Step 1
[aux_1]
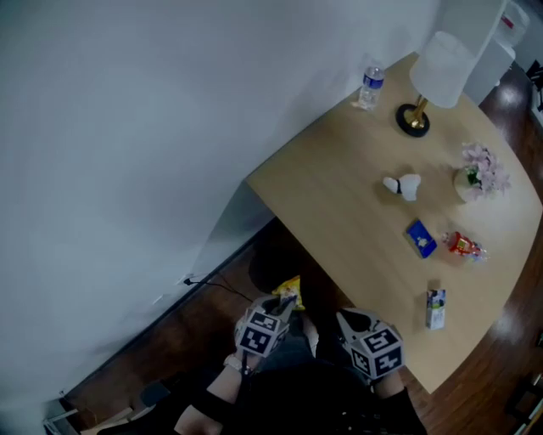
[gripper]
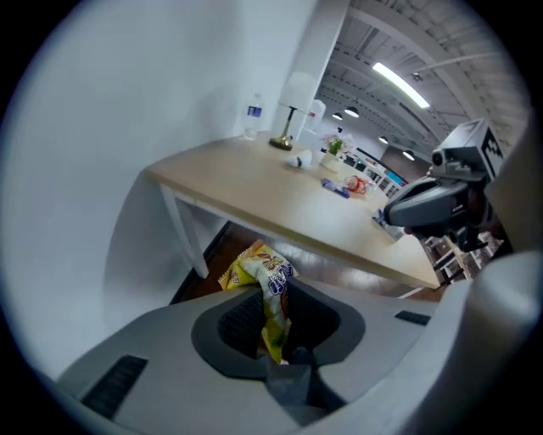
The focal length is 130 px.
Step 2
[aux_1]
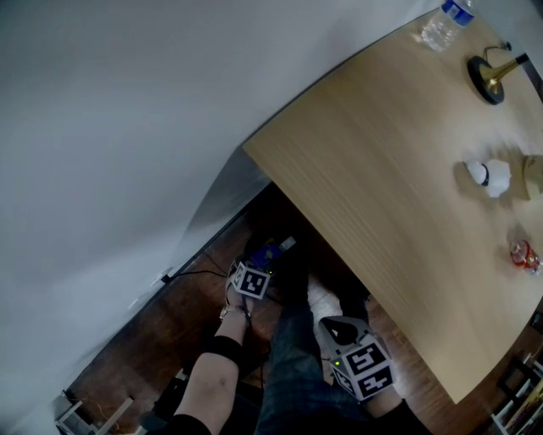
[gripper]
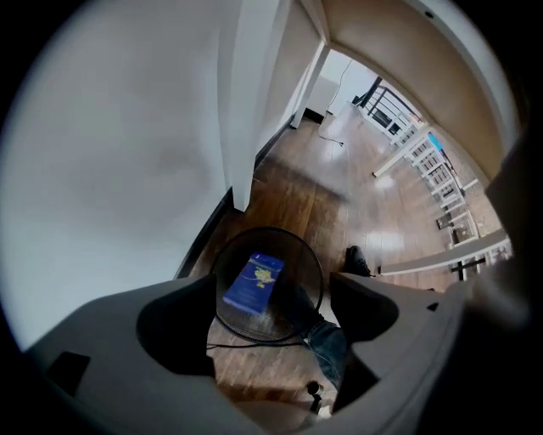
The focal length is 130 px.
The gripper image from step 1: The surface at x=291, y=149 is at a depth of 643 millimetres.
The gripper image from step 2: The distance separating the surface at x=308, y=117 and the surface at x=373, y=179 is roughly 936 millimetres.
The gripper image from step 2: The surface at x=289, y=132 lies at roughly 905 millimetres from the camera.
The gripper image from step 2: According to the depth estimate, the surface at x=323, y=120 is 1185 millimetres from the camera.
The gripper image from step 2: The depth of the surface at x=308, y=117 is 1164 millimetres.
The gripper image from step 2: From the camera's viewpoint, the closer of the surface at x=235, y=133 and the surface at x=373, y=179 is the surface at x=235, y=133.
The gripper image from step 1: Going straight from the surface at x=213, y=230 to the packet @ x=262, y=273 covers 809 millimetres.
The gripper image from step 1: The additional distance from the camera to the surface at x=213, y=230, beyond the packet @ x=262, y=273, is 710 millimetres.
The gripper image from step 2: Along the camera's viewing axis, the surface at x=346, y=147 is 1061 millimetres out.
